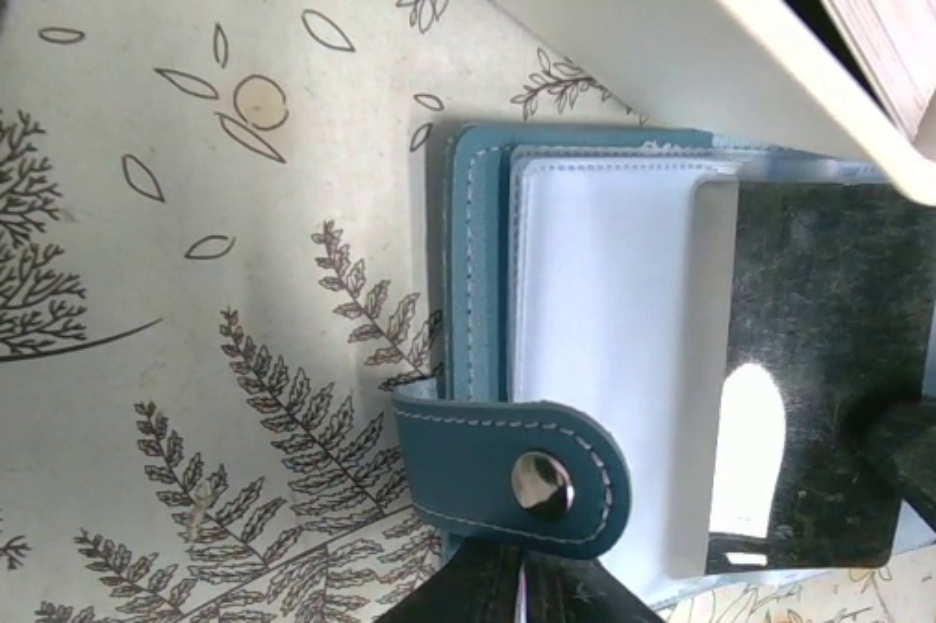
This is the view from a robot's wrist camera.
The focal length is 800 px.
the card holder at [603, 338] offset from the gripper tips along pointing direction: 0.025 m.
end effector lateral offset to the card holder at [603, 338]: 0.014 m to the right.
